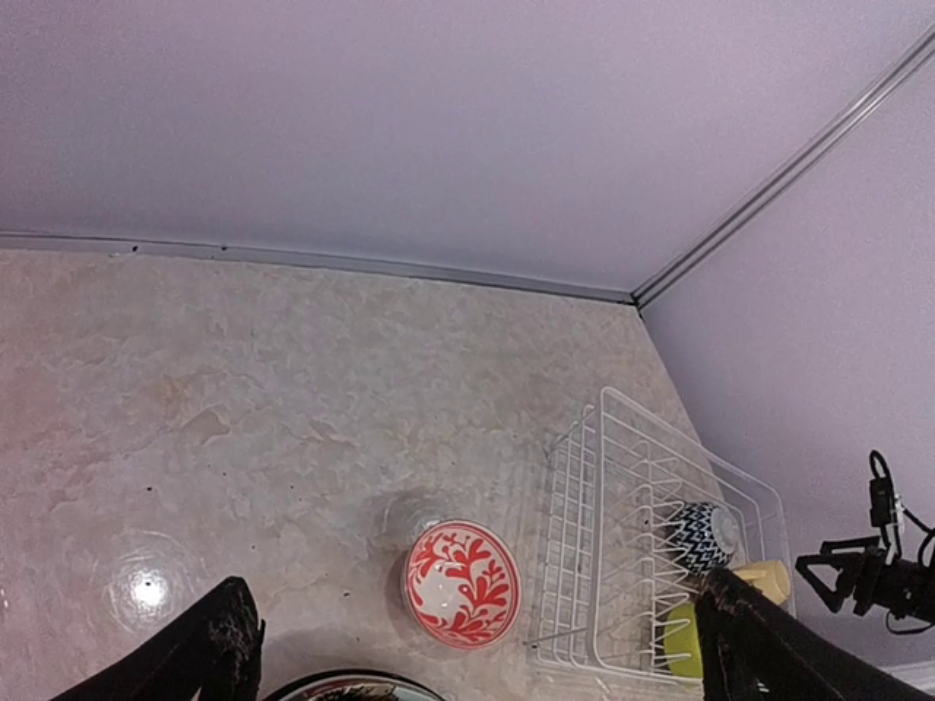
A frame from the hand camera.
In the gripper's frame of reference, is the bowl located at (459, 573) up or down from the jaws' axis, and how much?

down 29.5 cm

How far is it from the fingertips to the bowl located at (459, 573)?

38.8 cm

